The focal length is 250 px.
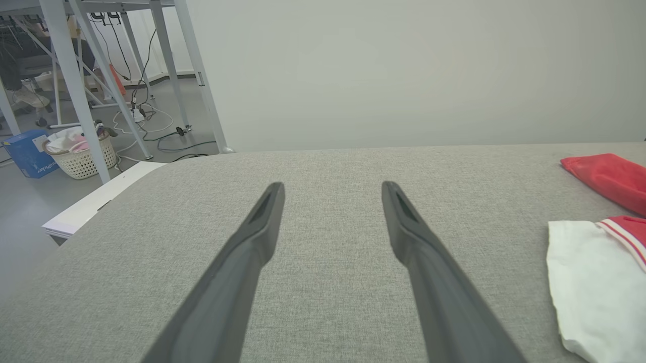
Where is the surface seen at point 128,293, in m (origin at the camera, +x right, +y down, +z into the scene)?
(-0.172, 0.107, 0.211)

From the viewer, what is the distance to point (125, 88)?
2271 mm

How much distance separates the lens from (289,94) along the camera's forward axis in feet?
1.975

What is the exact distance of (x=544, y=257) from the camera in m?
0.211

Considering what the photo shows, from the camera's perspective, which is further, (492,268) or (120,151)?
(120,151)

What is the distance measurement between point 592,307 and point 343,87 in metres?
0.531

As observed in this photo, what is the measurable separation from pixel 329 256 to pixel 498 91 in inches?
22.63

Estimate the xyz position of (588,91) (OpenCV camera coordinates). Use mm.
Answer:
(610, -188, 530)

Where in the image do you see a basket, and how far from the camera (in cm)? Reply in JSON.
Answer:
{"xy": [81, 156], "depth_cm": 102.1}

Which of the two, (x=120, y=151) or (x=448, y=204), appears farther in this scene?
(x=120, y=151)

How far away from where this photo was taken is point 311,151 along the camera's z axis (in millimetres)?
428

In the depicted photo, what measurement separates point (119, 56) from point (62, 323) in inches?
108.37

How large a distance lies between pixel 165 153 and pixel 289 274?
4.376 feet

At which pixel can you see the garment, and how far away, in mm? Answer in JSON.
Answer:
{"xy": [595, 273], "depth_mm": 192}

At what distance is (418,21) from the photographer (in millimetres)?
490

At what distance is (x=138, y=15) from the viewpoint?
2.228 m

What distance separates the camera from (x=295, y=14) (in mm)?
504

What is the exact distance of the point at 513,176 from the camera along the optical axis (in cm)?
31.6

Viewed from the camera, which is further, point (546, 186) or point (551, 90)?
point (551, 90)
